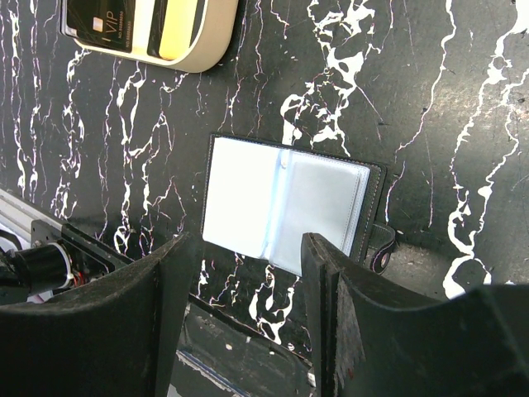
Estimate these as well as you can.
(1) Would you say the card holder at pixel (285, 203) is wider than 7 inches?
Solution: no
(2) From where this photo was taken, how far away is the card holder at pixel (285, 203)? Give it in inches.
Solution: The card holder at pixel (285, 203) lies at roughly 10.5 inches from the camera.
